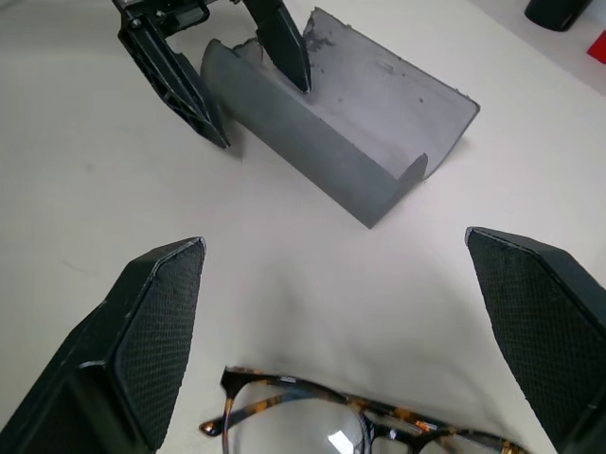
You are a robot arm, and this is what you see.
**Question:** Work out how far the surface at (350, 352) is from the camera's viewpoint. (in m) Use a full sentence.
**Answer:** The range from the camera to the surface at (350, 352) is 0.171 m.

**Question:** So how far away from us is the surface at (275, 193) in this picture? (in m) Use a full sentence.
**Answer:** The surface at (275, 193) has a depth from the camera of 0.222 m.

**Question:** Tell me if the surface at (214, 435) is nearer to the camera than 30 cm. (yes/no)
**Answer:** yes

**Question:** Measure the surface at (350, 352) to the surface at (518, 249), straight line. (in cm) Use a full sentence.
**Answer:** The real-world distance between the surface at (350, 352) and the surface at (518, 249) is approximately 10.9 cm.

